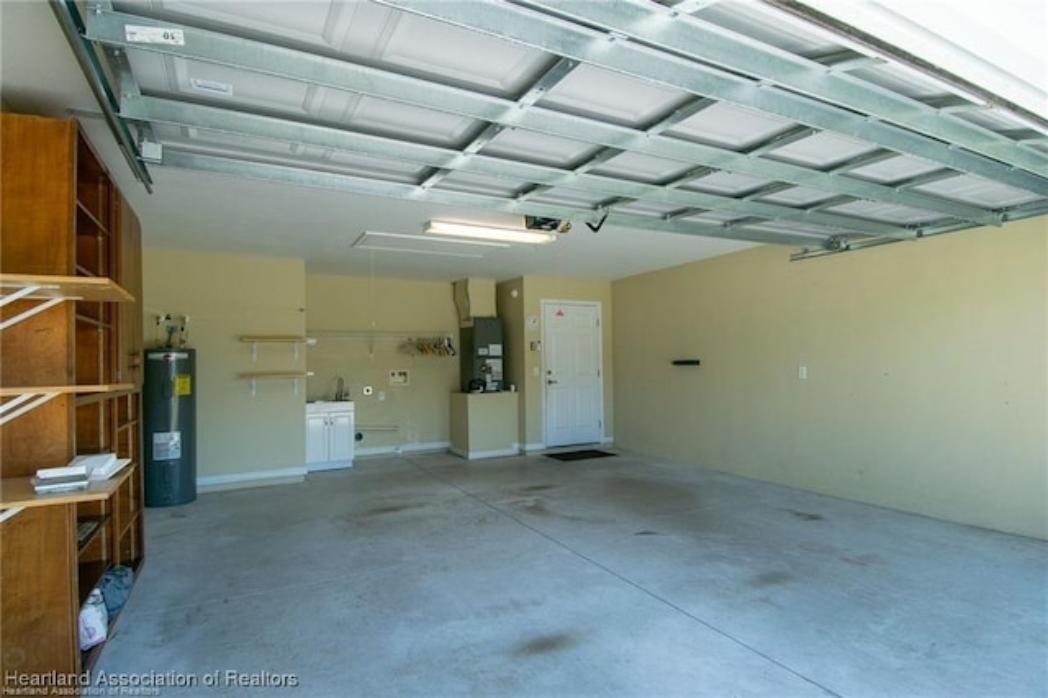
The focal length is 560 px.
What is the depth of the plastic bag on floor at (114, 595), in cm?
294.9
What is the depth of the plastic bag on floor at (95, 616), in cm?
246.5
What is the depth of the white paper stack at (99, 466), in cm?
225.4
